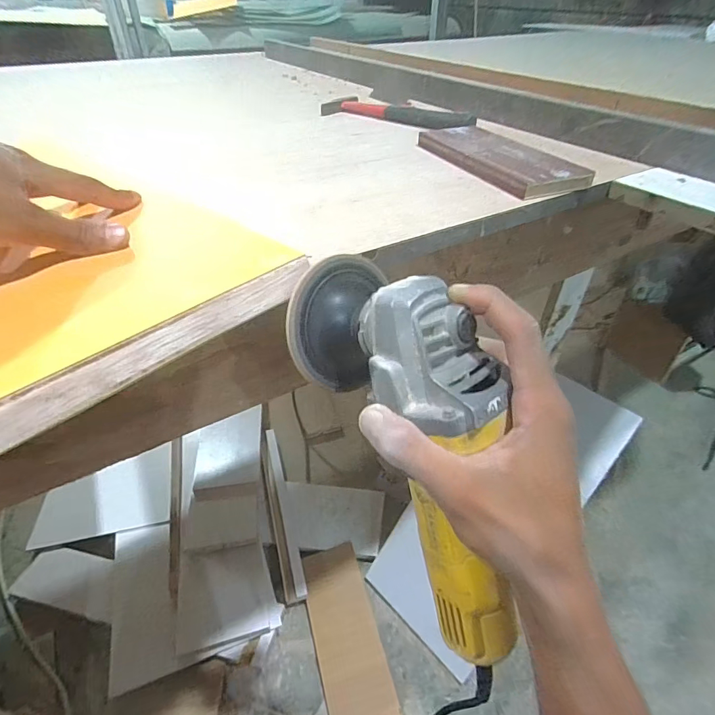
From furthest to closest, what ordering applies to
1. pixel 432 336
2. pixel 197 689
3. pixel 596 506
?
pixel 596 506
pixel 197 689
pixel 432 336

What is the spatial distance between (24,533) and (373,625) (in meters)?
0.83

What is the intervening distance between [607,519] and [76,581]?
1.16m

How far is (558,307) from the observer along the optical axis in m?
0.76

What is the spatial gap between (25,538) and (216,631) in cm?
56.0

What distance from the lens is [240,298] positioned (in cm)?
25.5

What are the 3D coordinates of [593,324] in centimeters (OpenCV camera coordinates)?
(86.0, -11.8, 160.0)

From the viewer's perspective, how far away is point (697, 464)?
1137 millimetres

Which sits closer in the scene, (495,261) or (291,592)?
(495,261)

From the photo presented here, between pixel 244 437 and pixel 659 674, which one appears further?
pixel 244 437

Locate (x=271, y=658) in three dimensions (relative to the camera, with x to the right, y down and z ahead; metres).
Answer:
(-0.160, 0.557, 0.812)

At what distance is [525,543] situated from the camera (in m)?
0.21

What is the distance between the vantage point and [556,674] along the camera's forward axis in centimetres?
22.6

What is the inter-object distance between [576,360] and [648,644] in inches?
34.03

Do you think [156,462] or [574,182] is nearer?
[574,182]

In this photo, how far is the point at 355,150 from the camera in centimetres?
52.5

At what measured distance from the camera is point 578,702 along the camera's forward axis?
21.9 cm

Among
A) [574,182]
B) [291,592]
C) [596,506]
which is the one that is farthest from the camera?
[596,506]

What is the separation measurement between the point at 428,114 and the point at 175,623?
0.94 metres

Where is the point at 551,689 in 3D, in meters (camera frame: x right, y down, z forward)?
(0.102, 0.175, 0.232)

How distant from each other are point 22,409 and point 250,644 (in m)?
0.78

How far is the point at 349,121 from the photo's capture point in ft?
2.04

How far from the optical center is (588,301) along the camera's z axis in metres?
1.58
